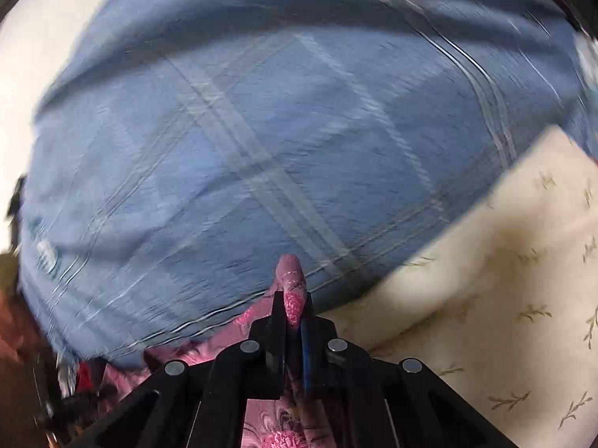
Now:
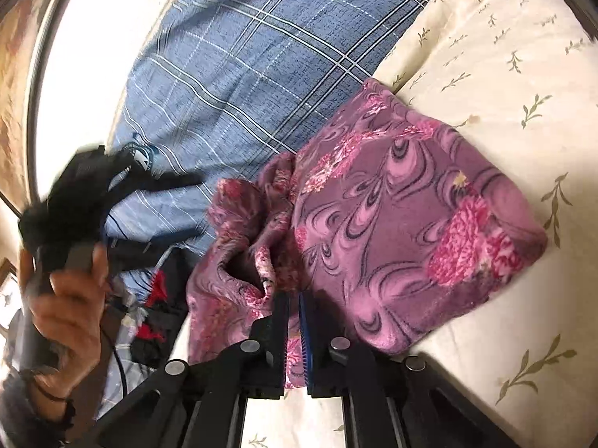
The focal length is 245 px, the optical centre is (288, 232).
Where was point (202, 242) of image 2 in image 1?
[130, 361]
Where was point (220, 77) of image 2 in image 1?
[128, 205]
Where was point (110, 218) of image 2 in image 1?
[32, 280]
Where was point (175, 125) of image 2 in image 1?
[79, 240]
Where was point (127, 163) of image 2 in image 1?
moved
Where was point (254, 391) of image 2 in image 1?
on the gripper
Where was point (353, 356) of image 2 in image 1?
on the gripper
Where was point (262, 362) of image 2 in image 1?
on the gripper
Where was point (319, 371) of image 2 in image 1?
on the gripper
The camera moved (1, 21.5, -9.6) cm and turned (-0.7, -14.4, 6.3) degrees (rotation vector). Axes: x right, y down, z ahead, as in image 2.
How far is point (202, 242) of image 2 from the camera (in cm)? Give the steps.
Match in image 1: (130, 361)
Lens distortion: too large to triangulate
Depth ≈ 45.5 cm
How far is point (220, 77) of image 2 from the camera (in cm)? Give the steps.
Match in image 1: (128, 205)
Lens distortion: too large to triangulate
Depth ≈ 30.0 cm
